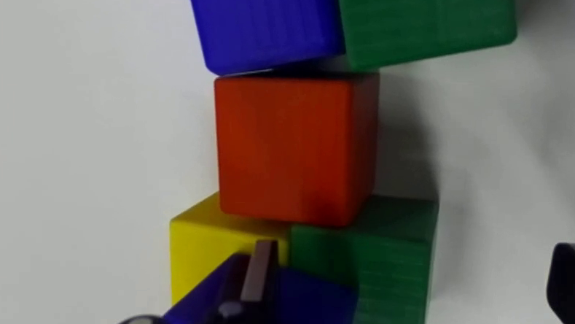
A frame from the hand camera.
(1) Let me check the distance from the half-hidden yellow block near (x=199, y=247) to pixel (x=484, y=78).
Solution: About 12.9 centimetres apart.
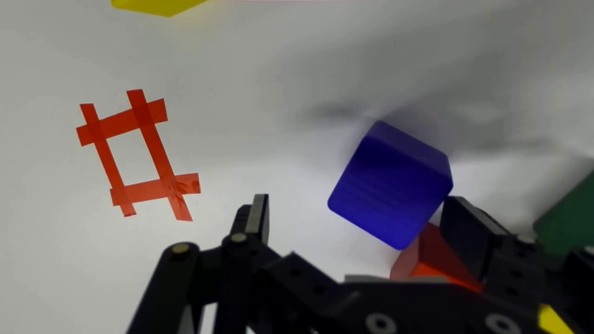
(2) Let me check the distance from pixel (x=505, y=260) to the blue cube near (x=389, y=190).
Solution: About 7.1 centimetres apart.
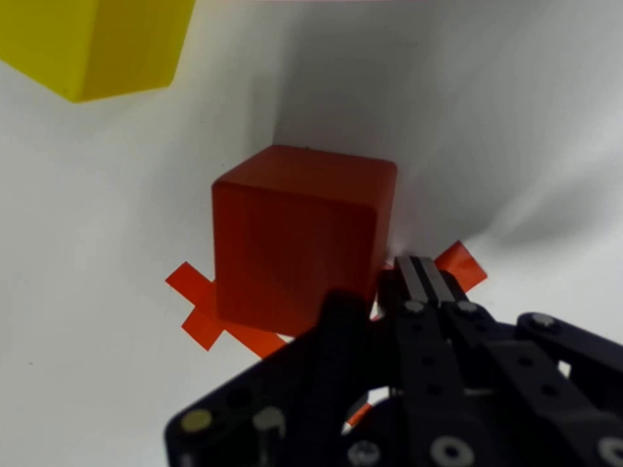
(3) Let me check the distance from the yellow cube near (x=113, y=49) to pixel (x=44, y=152).
Solution: About 10.0 centimetres apart.
